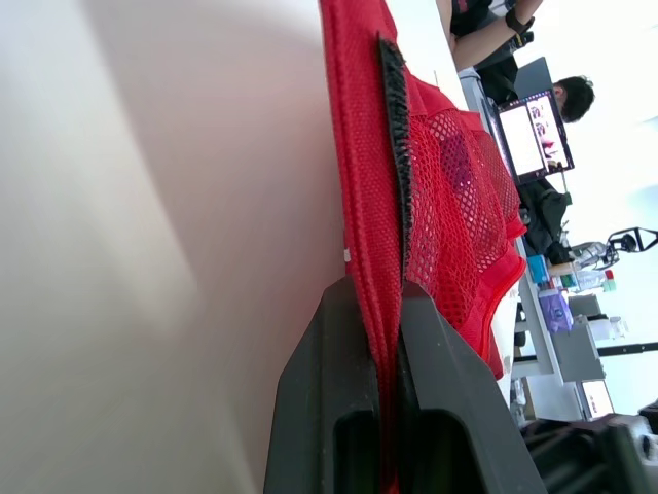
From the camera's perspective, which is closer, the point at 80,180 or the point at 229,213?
the point at 80,180

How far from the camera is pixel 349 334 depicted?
0.066m

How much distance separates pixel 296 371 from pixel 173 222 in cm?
4.8

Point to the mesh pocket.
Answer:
(463,197)

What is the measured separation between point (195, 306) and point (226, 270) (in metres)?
0.013

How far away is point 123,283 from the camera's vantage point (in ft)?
0.256

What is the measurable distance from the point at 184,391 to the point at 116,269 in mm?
28

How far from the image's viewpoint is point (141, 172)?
0.088 metres

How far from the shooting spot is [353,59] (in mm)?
62

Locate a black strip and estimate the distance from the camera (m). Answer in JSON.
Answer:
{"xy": [396, 144], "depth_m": 0.066}

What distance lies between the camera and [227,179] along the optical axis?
0.351ft

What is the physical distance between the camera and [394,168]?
6.6 centimetres

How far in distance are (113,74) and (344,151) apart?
0.063 meters

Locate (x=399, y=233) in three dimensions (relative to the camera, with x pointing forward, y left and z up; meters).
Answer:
(0.064, -0.011, 0.002)

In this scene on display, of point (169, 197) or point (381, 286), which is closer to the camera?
point (381, 286)

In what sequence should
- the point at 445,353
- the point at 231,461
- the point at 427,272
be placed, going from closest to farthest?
the point at 445,353 → the point at 231,461 → the point at 427,272

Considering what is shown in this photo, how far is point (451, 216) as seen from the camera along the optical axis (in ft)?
0.438

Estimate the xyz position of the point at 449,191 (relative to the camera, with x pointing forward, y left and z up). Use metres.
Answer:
(0.140, -0.041, 0.020)

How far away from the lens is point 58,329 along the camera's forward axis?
0.068 metres
